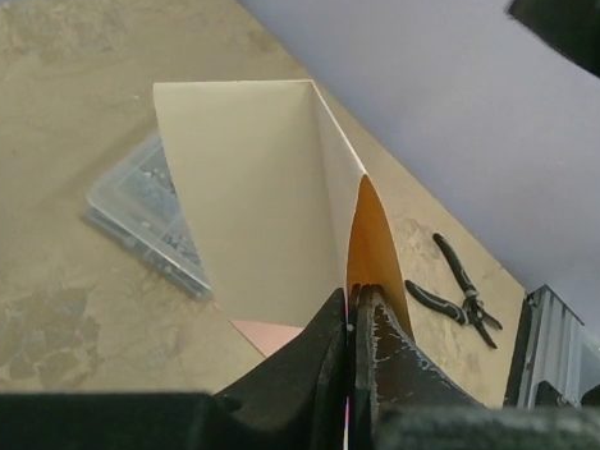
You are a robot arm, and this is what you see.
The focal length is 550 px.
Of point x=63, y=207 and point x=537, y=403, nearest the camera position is point x=63, y=207.
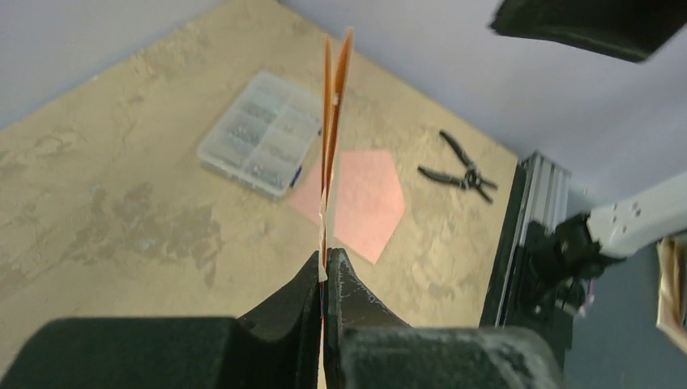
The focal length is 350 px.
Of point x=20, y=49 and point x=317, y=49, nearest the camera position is point x=20, y=49.
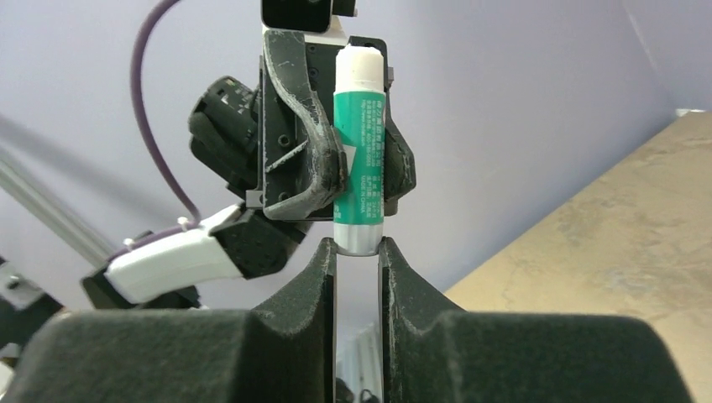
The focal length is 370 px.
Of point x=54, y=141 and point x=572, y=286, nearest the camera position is point x=572, y=286.
